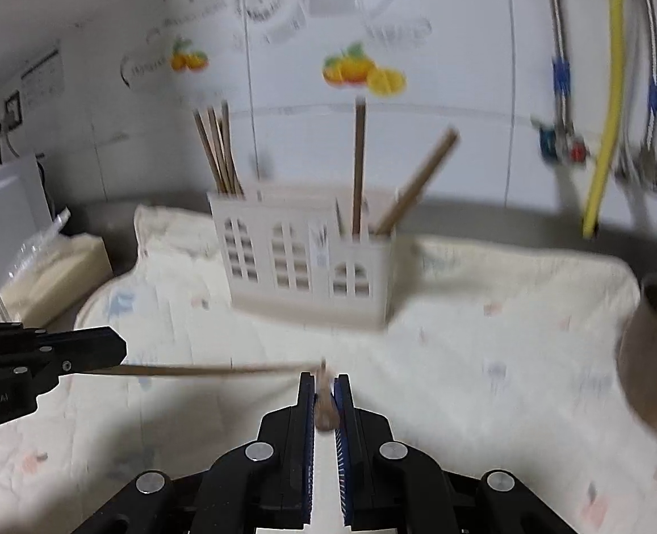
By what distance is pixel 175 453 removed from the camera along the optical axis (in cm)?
23.2

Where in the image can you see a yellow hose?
(616, 80)

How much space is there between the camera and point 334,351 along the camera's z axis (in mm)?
341

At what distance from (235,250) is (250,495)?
1.077ft

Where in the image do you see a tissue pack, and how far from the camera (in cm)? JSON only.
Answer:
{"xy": [54, 274], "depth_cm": 43.1}

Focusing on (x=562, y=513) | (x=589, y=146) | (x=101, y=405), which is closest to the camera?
(x=562, y=513)

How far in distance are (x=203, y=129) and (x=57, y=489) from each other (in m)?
0.391

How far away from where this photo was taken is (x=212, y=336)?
36.8 cm

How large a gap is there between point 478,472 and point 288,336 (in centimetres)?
23.5

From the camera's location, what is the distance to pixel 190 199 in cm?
48.2

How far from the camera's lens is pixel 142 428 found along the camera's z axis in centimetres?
25.1

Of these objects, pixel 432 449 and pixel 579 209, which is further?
pixel 579 209

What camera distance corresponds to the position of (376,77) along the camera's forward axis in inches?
14.69

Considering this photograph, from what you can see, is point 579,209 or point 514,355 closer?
point 514,355

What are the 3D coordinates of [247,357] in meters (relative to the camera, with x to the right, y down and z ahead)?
(-0.082, 0.090, 0.338)

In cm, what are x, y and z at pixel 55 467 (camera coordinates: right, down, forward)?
(-24.1, 16.9, 19.7)

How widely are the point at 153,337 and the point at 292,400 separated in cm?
19.2

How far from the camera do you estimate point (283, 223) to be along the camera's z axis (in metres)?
0.330

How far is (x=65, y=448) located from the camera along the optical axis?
21.7cm
